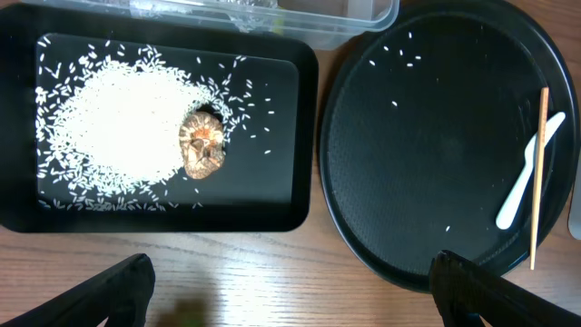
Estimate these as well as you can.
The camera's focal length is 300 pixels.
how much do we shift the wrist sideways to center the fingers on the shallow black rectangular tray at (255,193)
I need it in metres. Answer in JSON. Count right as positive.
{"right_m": -0.040}
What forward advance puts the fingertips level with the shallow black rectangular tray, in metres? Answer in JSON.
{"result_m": 0.204}
